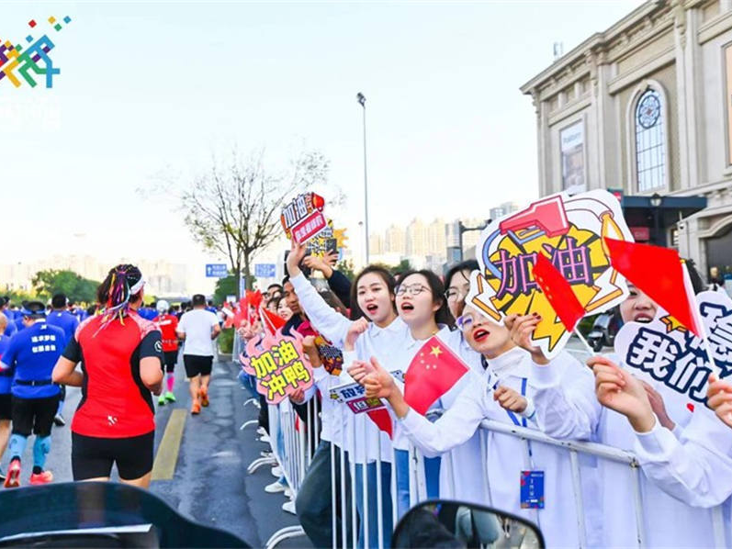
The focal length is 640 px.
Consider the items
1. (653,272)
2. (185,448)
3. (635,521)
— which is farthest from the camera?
(185,448)

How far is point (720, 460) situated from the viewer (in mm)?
1775

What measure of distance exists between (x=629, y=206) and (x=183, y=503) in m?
22.5

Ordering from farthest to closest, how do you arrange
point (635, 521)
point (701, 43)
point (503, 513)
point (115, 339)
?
point (701, 43) > point (115, 339) > point (635, 521) > point (503, 513)

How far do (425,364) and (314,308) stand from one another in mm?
1656

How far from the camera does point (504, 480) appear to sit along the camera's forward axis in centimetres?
255

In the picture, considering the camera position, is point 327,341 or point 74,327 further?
point 74,327

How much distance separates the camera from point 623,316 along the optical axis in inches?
103

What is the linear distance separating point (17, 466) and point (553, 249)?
209 inches

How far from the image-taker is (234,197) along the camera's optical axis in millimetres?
20076

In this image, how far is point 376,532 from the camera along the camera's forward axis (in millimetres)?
3233

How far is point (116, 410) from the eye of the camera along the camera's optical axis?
371cm

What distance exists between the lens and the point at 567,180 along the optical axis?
37.9 metres

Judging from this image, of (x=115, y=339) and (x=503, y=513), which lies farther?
(x=115, y=339)

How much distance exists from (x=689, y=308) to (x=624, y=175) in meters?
33.6

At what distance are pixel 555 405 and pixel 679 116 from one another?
2921cm

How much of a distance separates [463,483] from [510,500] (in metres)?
0.29

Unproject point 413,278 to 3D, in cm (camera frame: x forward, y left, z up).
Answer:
(357, -26, -2)

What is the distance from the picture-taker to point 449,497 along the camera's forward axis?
2766 mm

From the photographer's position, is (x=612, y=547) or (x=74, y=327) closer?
(x=612, y=547)

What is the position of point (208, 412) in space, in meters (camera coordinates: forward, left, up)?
(9.44, 2.33, -2.04)

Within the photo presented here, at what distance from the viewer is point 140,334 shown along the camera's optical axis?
3802mm

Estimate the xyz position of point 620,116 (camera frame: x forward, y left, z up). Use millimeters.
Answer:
(32662, -12882, 8024)
